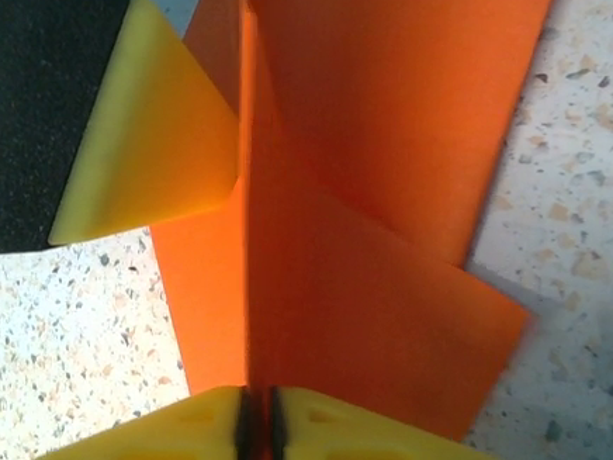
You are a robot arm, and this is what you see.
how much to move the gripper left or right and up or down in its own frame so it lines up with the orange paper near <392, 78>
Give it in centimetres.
It's 2.7 centimetres right and 4.7 centimetres up.

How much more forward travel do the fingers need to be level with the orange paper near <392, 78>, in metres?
0.044 metres in the pointing direction.

